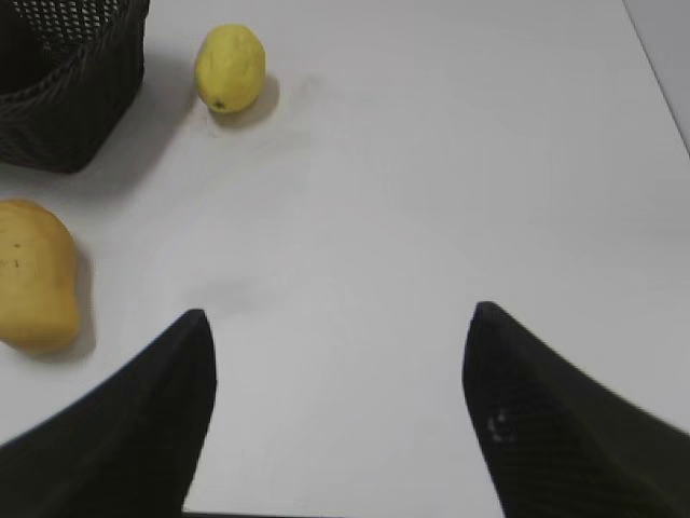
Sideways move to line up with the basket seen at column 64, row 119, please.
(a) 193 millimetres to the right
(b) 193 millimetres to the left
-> (b) 193 millimetres to the left
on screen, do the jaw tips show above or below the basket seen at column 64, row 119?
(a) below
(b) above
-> (a) below
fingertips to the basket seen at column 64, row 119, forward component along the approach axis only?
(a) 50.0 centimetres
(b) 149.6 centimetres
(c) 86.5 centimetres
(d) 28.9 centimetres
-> (d) 28.9 centimetres
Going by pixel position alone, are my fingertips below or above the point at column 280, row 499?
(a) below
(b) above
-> (b) above
